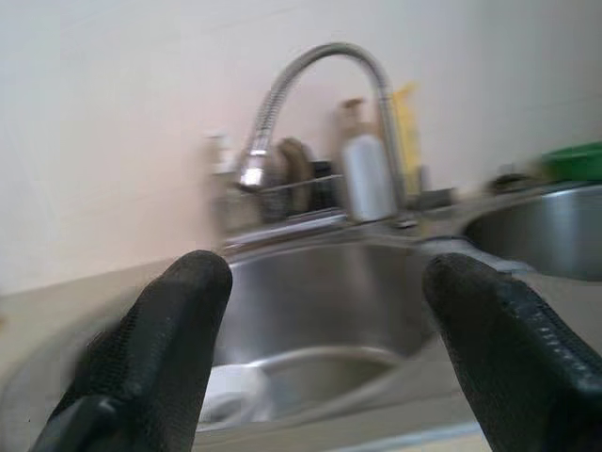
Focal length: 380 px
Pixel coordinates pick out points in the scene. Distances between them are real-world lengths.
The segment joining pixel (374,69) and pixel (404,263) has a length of 24.9 cm.
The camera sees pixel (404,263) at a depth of 45.3 cm.
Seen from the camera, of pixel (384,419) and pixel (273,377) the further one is pixel (273,377).
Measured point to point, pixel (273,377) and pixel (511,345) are 48.7 cm apart.
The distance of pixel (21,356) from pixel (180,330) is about 38.3 cm.
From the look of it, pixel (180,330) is 6.7 cm from the camera.
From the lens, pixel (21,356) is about 34.9 cm away.
